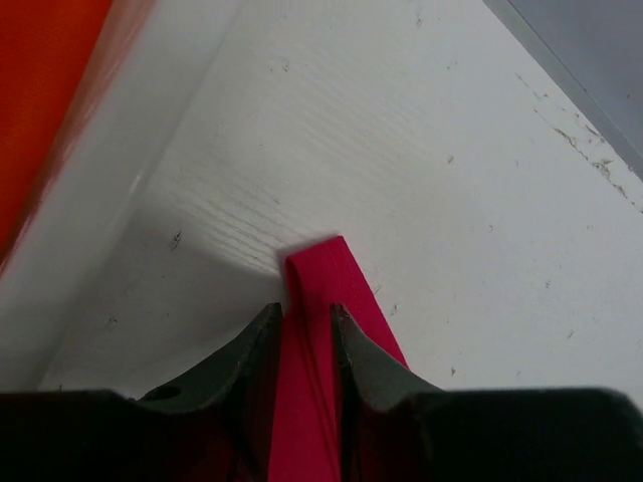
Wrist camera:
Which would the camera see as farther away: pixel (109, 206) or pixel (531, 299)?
pixel (531, 299)
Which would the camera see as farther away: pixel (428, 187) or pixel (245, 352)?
pixel (428, 187)
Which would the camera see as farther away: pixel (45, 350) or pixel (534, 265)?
pixel (534, 265)
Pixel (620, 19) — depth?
roughly 19.2 cm
